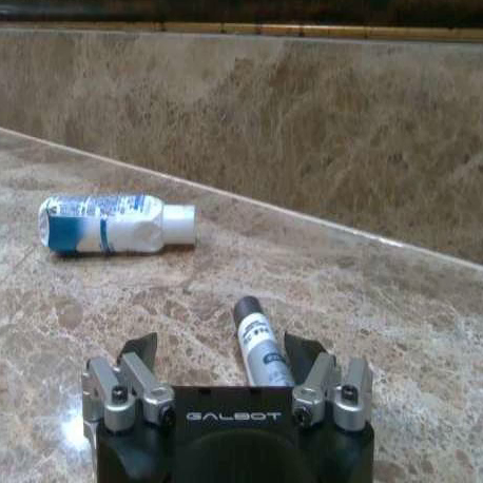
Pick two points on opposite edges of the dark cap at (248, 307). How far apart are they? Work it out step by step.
Actual size ~ 1.9 cm
Edges: (233, 317), (258, 301)
Size in the image = sqrt((258 - 233)**2 + (317 - 301)**2) = 30 px
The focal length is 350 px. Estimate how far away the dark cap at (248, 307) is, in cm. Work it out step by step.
Distance = focal length * actual size / size in the image = 350 * 1.9 / 30 = 22.2 cm
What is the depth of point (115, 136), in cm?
44.3
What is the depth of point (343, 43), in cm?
26.8
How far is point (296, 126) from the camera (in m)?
0.310
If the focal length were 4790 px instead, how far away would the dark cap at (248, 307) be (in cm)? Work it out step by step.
Distance = focal length * actual size / size in the image = 4790 * 1.9 / 30 = 303.4 cm
